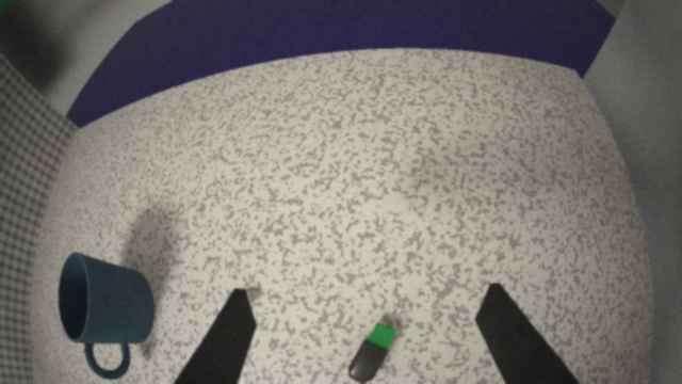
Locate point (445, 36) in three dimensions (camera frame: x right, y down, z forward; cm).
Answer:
(67.2, -99.2, 131.1)

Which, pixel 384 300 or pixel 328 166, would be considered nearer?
pixel 384 300

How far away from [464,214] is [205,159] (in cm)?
27.0

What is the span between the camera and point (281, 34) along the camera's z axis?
1.528m

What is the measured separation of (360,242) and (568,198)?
215 mm

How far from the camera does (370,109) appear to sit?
0.251 meters

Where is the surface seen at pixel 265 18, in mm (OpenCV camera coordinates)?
(-627, -1445, 1704)

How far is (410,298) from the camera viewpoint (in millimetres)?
174

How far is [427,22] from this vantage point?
1397 mm

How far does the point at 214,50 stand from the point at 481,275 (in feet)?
7.118

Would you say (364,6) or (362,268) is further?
(364,6)

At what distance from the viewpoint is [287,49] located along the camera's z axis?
142.7cm

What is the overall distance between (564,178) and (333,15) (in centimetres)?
190.4

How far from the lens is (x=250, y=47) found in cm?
152.0

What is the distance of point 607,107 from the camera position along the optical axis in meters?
0.224

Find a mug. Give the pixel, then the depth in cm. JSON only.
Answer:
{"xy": [108, 307], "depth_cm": 13.5}

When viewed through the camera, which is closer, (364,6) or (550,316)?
(550,316)

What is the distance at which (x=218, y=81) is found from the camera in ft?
1.034

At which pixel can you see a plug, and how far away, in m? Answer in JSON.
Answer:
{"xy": [371, 354], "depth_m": 0.150}
